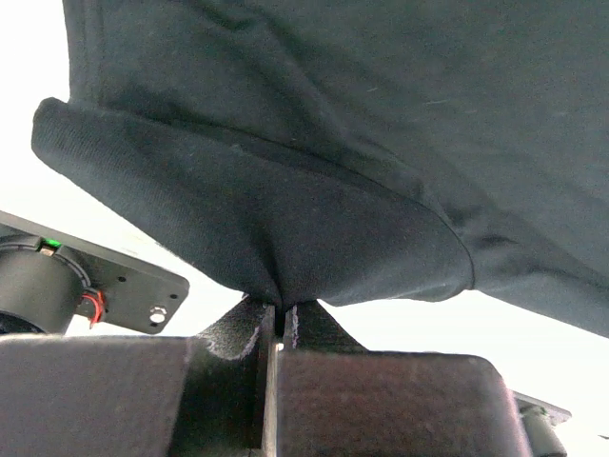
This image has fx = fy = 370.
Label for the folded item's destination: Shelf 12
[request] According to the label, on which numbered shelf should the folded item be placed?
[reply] Shelf 12.
[request] Could you figure out which of pixel (138, 263) and pixel (528, 163) is farther away?
[reply] Depth comparison of pixel (138, 263) and pixel (528, 163): the farther is pixel (138, 263).
[request] What's the depth to pixel (554, 442) in cm?
[reply] The estimated depth of pixel (554, 442) from the camera is 47.8 cm.
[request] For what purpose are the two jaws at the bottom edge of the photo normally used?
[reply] They are normally used for grasping and holding objects.
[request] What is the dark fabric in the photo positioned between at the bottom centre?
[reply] The two gripper jaws.
[request] Quick one: depth of pixel (475, 250) in cm?
[reply] The depth of pixel (475, 250) is 24.1 cm.
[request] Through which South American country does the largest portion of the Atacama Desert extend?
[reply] The largest portion of the Atacama Desert lies in Chile.
[request] I want to know how far the black t-shirt at (314, 143) is from the camera. In cm, please.
[reply] The camera sees the black t-shirt at (314, 143) at a depth of 19.6 cm.
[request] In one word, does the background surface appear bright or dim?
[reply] Bright
